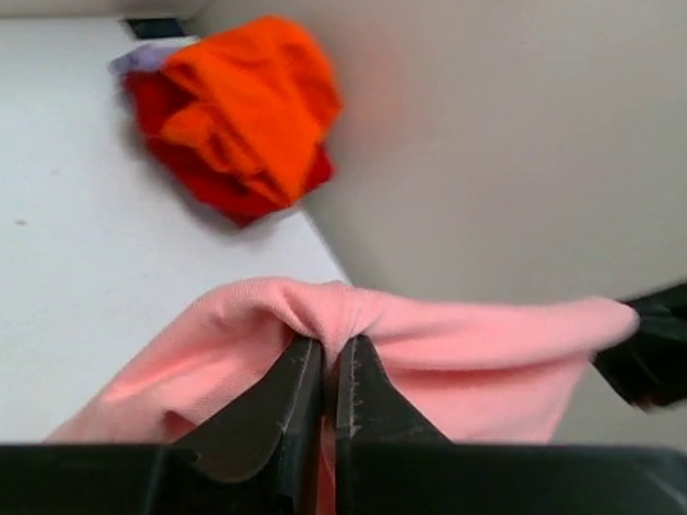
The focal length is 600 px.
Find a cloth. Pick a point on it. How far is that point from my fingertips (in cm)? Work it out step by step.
Where the fingertips would meet: at (334, 346), depth ≈ 14.9 cm
Cloth: at (242, 104), depth ≈ 68.6 cm
Ahead = object depth - fingertip depth = 68.6 - 14.9 = 53.7 cm
Right of the fingertips ≈ -12.4 cm
Down from the fingertips ≈ -21.7 cm
Straight-line distance = sqrt(ahead^2 + right^2 + down^2) = sqrt(53.7^2 + (-12.4)^2 + (-21.7)^2) = 59.2 cm
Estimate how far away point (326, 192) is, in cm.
90.4
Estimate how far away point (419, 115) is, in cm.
79.2
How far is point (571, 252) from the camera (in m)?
0.763
